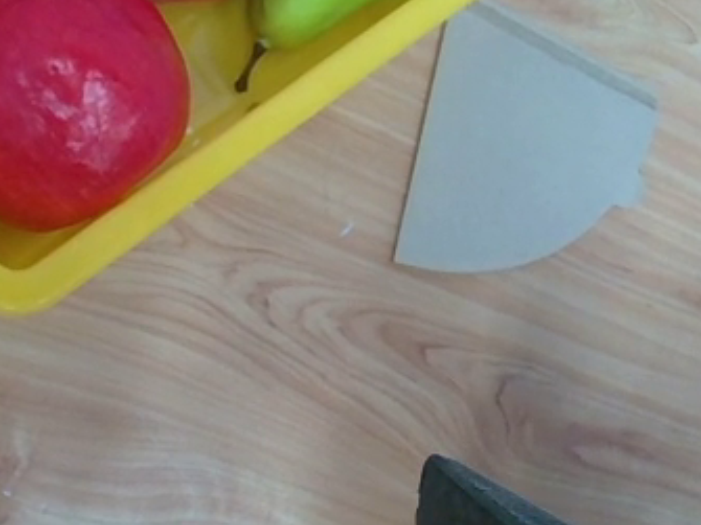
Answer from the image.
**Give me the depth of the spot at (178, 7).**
The range from the camera to the spot at (178, 7) is 0.324 metres.

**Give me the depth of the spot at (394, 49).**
The range from the camera to the spot at (394, 49) is 0.302 metres.

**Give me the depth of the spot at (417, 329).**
The range from the camera to the spot at (417, 329) is 0.368 metres.

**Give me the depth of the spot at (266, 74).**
The range from the camera to the spot at (266, 74) is 0.331 metres.

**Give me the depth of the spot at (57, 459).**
The range from the camera to the spot at (57, 459) is 0.288 metres.

